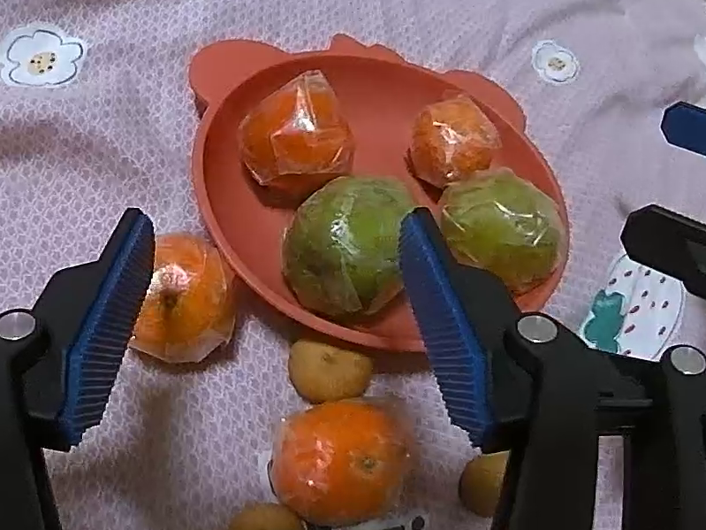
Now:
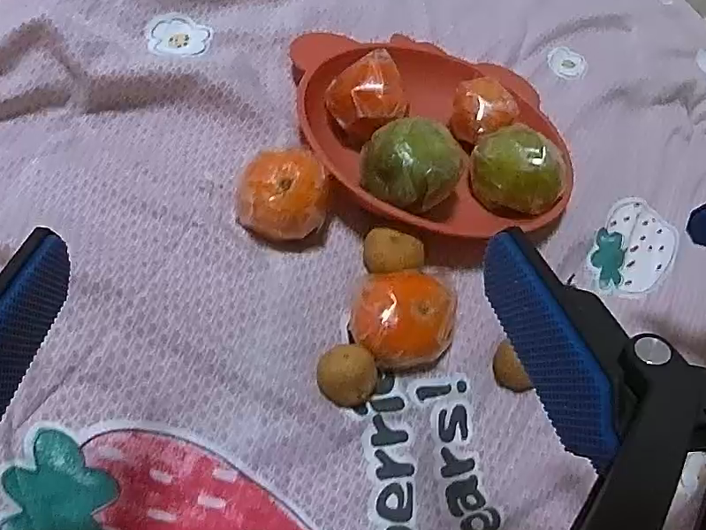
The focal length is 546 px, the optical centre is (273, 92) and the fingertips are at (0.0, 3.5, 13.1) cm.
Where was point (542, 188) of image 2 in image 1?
[533, 265]
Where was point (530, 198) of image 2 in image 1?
[516, 275]
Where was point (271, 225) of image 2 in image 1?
[155, 349]
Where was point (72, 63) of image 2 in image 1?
out of view
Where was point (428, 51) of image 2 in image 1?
[382, 58]
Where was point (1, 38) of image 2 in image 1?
out of view
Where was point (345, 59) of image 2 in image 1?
[266, 82]
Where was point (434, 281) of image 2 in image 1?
[384, 414]
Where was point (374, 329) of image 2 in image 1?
[301, 492]
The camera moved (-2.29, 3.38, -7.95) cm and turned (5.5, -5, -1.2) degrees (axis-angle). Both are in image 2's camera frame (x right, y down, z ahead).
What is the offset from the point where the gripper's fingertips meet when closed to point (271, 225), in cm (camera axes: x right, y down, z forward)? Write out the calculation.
In image 1: (155, 349)
Lens distortion: too large to triangulate
Estimated depth ≈ 21.7 cm
Right of the camera = (x − centre x) × depth / focal length = (271 − 273) × 21.7 / 546 = -0.1 cm
Down from the camera = (y − centre y) × depth / focal length = (225 − 92) × 21.7 / 546 = 5.3 cm
From the fingertips = (right, down, depth) − fingertips = (-0.1, 5.3, 21.7) − (0.0, 3.5, 13.1) = (-0.1, 1.8, 8.6) cm
Between the fingers? no
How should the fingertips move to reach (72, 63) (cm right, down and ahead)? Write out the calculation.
In image 1: out of view, so can't triangulate
Estimated depth ≈ 25.3 cm
Right of the camera ≈ -9.8 cm
Down from the camera ≈ -1.4 cm
From the fingertips = (right, down, depth) − fingertips = (-9.8, -1.4, 25.3) − (0.0, 3.5, 13.1) = (-9.8, -4.9, 12.2) cm
Between the fingers? no
